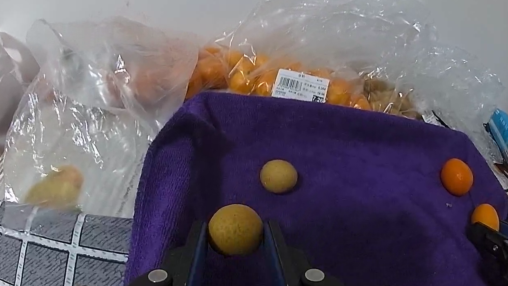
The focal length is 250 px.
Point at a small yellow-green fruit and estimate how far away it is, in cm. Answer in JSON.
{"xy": [235, 226], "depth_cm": 10.9}
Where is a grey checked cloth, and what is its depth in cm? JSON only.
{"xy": [56, 261], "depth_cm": 12.1}
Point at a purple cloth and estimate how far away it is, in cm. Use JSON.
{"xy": [371, 215], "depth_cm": 16.6}
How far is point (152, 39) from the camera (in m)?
0.237
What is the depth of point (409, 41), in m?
0.261
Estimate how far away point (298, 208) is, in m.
0.168
